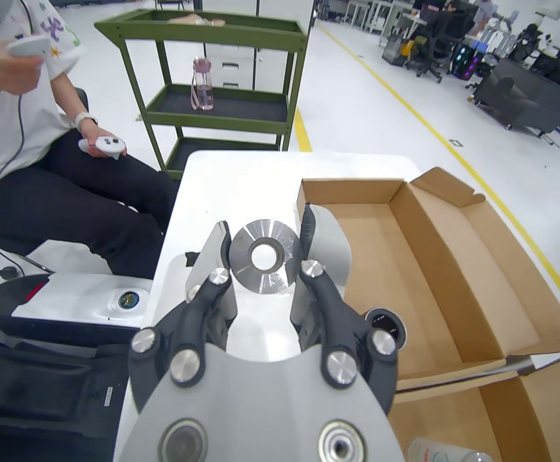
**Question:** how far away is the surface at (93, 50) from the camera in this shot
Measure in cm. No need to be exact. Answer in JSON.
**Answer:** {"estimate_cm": 247}

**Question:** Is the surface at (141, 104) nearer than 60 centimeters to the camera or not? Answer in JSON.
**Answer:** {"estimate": false}

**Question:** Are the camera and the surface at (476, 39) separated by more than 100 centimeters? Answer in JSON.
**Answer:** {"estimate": true}

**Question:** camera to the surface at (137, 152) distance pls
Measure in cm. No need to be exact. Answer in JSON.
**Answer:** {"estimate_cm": 141}

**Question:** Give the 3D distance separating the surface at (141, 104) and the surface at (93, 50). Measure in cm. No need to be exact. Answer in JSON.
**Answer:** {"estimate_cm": 297}

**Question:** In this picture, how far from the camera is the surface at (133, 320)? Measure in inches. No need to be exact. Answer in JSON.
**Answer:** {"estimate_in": 19}

